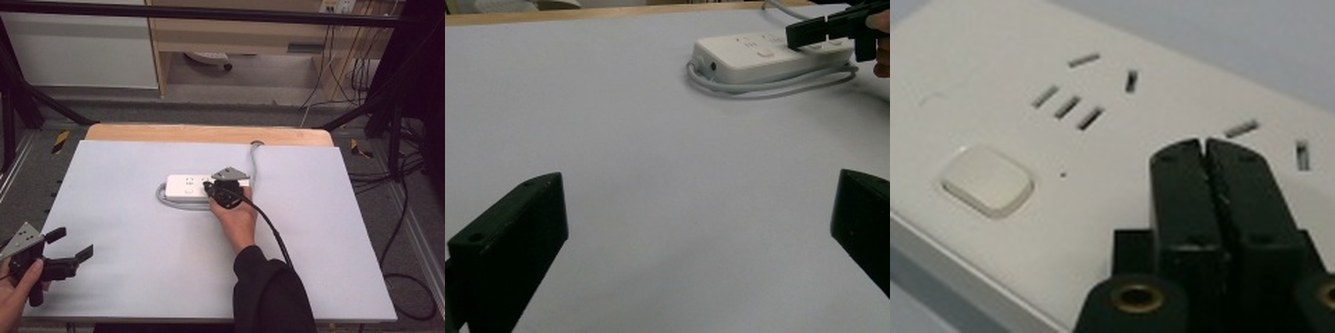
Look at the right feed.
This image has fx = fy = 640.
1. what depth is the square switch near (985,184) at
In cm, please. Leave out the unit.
12.4
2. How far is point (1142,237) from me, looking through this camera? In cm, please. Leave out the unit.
9.0
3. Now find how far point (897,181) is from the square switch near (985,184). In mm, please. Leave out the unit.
19
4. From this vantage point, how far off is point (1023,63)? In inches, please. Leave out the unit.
5.9
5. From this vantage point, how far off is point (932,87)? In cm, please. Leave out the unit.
14.7
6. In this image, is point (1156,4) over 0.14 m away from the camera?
yep
